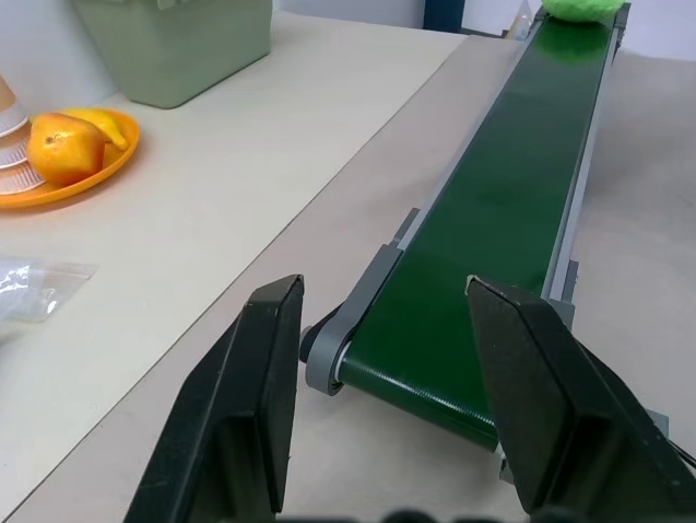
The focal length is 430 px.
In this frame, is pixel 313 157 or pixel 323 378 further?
pixel 313 157

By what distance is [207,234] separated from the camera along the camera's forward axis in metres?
0.378

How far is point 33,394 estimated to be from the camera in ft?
0.880

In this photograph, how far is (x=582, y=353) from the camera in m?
0.069

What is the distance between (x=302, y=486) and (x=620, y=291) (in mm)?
256

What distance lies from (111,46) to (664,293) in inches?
24.73

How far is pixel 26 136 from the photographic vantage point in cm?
41.1

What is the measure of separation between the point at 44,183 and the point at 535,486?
0.507 m

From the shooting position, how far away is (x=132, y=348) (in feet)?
0.957

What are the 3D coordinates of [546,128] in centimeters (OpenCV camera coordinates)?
(15.8, -10.6, 34.2)

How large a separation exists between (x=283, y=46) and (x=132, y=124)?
0.332 meters

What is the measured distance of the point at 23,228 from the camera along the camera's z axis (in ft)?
1.297

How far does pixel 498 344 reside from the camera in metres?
0.087

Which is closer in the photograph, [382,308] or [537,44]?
[382,308]

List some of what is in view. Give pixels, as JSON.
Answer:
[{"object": "green toy", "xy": [582, 9]}]

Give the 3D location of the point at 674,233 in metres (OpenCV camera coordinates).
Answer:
(0.269, -0.023, 0.351)

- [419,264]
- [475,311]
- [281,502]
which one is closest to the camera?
[281,502]

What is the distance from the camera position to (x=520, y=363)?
0.250 feet
